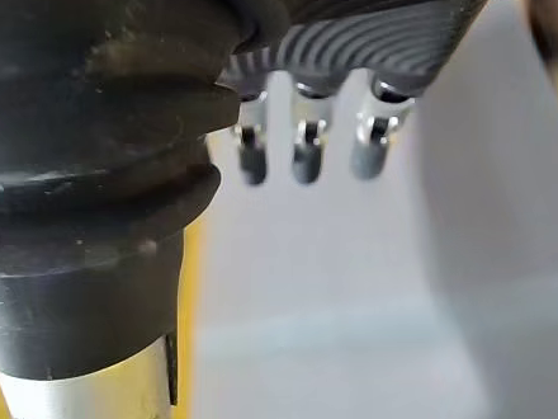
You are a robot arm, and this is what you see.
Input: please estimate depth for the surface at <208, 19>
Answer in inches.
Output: Approximately 2.4 inches
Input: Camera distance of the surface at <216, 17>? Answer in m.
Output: Approximately 0.061 metres
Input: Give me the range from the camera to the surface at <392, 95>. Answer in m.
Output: Approximately 0.147 metres
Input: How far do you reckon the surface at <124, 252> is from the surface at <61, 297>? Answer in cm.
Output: Approximately 1.6 centimetres
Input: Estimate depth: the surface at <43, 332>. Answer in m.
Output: Approximately 0.071 metres
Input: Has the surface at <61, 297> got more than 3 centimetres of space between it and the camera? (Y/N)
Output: Y
